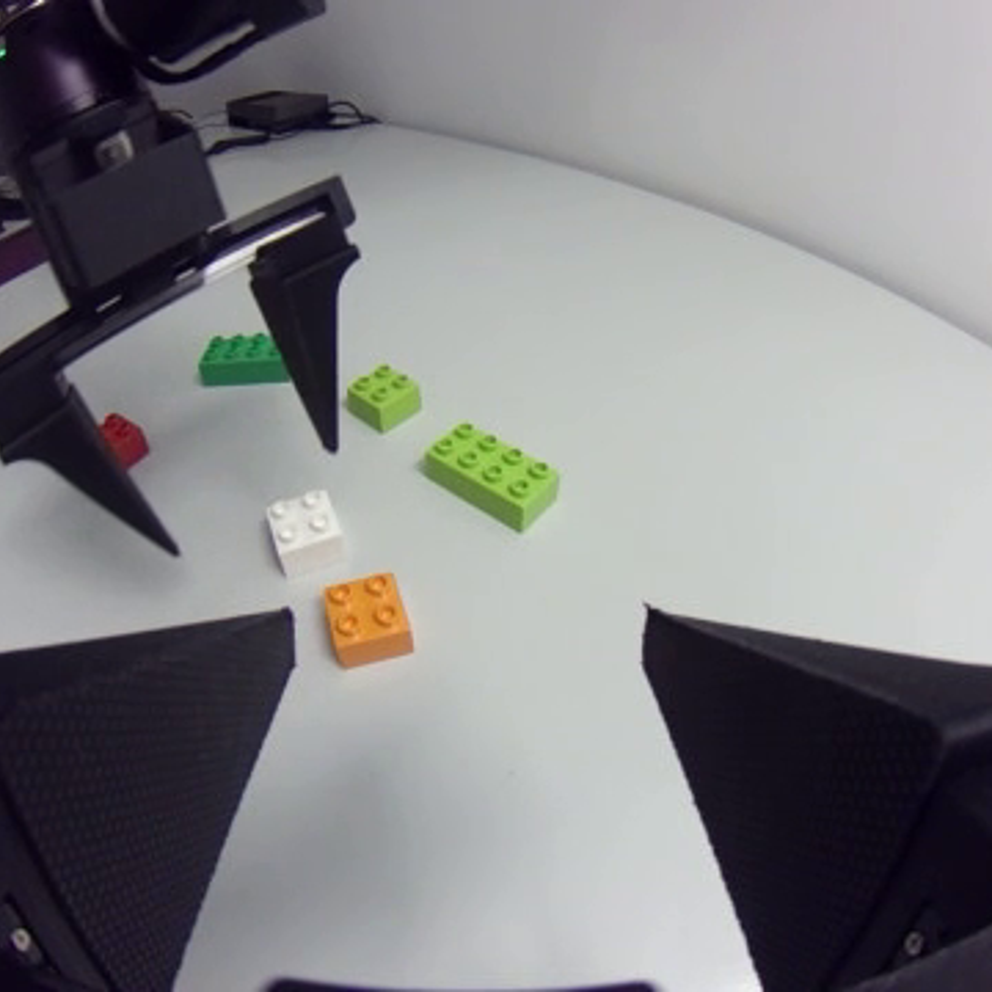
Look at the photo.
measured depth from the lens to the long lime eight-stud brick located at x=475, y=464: 31.2 cm
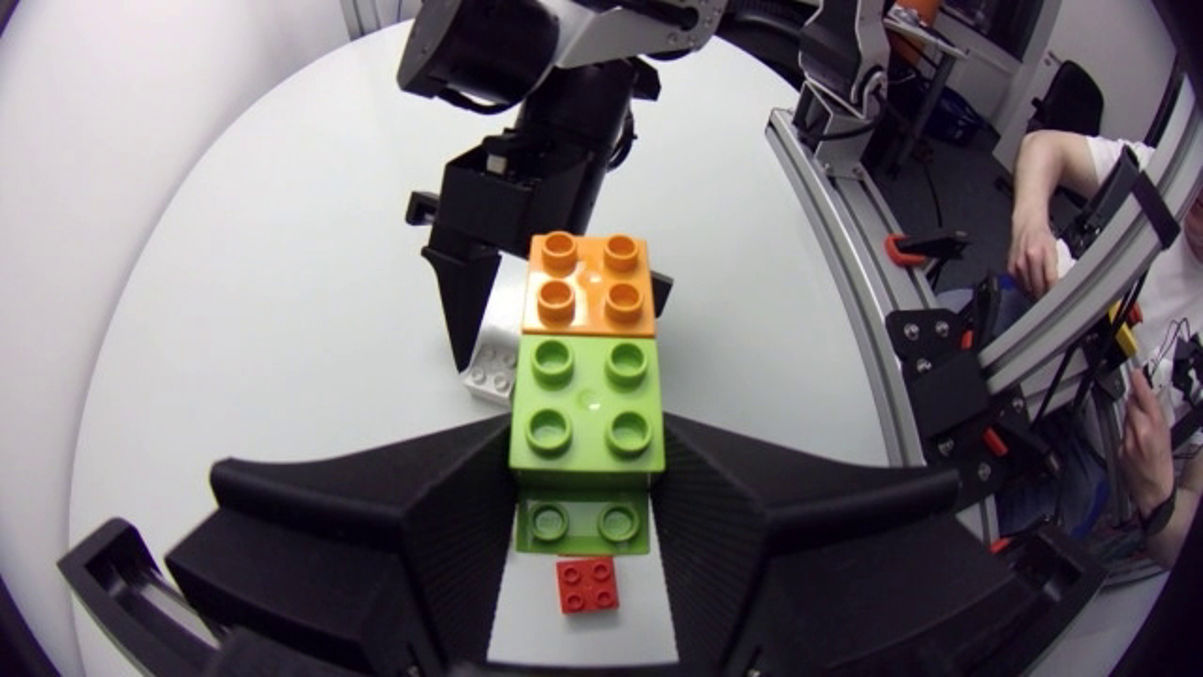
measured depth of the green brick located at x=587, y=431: 8.6 cm
